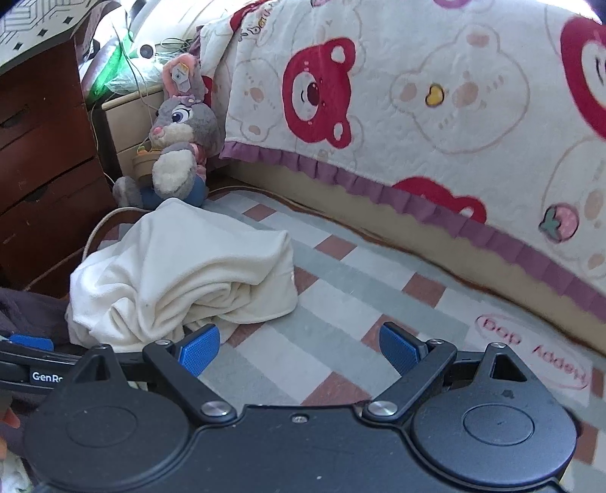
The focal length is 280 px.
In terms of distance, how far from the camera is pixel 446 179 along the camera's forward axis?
1.418 feet

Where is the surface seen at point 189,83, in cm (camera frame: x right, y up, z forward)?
(-31.8, 49.8, 66.4)

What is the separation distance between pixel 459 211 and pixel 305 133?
0.373 m

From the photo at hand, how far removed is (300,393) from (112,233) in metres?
0.589

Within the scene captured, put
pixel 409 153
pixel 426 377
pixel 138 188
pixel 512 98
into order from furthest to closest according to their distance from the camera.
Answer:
pixel 138 188 → pixel 409 153 → pixel 512 98 → pixel 426 377

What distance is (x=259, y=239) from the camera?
466mm

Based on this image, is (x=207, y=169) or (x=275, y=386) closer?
(x=275, y=386)

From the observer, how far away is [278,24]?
1.692ft

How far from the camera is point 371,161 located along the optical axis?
0.525m

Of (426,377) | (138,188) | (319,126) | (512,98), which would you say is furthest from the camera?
(138,188)

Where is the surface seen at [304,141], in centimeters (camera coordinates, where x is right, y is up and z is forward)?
(1.4, 26.4, 61.6)

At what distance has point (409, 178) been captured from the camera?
0.486m

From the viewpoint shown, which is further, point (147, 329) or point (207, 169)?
point (207, 169)

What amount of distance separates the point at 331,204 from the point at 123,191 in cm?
57.5

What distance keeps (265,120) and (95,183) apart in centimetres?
46.7

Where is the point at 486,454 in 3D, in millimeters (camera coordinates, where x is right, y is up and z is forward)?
(36, -38, 35)

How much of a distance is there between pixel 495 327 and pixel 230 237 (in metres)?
0.476

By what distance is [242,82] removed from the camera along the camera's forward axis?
0.627m

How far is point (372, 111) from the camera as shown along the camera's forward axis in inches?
18.45

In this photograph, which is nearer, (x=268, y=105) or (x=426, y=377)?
(x=426, y=377)

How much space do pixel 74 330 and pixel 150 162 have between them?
0.474m

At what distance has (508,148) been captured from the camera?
12.86 inches

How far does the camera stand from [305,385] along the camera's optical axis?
37.2cm
